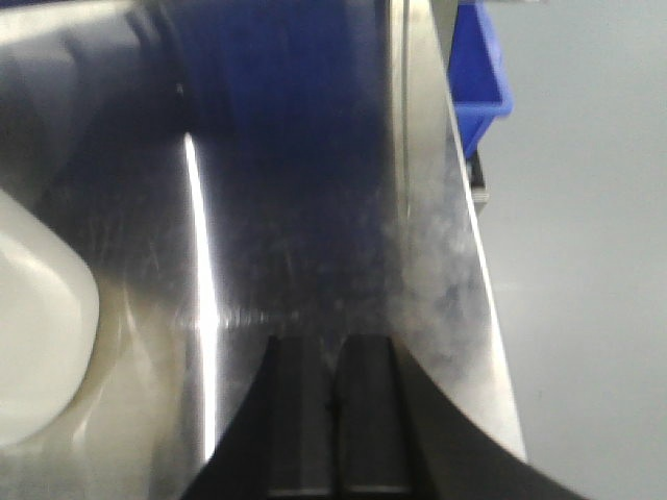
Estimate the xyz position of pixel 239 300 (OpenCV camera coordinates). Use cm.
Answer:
(-5.7, 4.1, 31.4)

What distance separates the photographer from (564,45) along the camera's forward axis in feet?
4.88

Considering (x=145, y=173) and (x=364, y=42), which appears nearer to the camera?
(x=145, y=173)

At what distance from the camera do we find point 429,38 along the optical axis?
1.360ft

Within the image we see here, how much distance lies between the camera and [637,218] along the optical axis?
1.19 meters

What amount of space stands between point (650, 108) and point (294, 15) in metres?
1.27

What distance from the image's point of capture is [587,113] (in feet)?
4.43

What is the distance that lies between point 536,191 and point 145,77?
1.00 meters

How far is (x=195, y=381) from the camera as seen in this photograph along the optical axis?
0.29 metres

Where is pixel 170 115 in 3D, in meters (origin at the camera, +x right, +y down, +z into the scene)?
(-0.127, -0.093, 0.403)

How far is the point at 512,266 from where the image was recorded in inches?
44.51

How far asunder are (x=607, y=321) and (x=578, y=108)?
0.61 metres

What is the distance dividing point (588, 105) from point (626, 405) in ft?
2.56

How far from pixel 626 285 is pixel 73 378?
1.07 m

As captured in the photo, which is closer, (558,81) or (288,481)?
(288,481)

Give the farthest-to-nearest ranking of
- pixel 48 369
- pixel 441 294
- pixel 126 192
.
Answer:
pixel 126 192 → pixel 441 294 → pixel 48 369

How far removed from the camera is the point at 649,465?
0.99m

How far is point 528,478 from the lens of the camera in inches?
2.64

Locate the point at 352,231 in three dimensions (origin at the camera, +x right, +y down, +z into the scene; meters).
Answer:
(0.013, -0.001, 0.335)

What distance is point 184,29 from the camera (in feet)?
1.49

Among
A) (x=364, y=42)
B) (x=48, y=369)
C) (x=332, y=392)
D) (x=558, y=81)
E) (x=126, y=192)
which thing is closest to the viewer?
(x=332, y=392)

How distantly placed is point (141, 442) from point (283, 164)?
0.20m

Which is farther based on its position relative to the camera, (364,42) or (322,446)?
(364,42)
